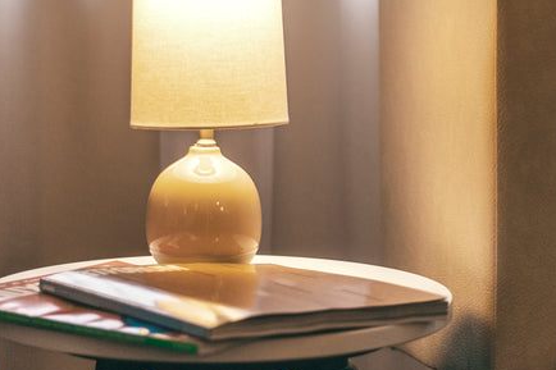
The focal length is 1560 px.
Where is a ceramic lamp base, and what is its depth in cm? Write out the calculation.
Location: (203, 209)
Edge pixels: (192, 260), (215, 141)
Size in pixels = √((215 − 192)² + (260 − 141)²) = 121 px
Actual size ≈ 11.3 cm
Distance = focal length × actual size / size in pixels = 1560 × 11.3 / 121 = 145.7 cm
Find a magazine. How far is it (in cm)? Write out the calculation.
Location: (250, 298)
Edge pixels: (41, 287), (447, 306)
Size in pixels = √((447 − 41)² + (306 − 287)²) = 406 px
Actual size ≈ 33.6 cm
Distance = focal length × actual size / size in pixels = 1560 × 33.6 / 406 = 129.1 cm
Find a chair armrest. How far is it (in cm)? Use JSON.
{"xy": [486, 141], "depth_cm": 135.5}
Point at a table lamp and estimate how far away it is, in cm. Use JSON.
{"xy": [205, 95], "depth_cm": 145.2}
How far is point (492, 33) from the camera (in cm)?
134.0
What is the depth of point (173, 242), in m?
1.452
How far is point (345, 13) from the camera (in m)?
1.915
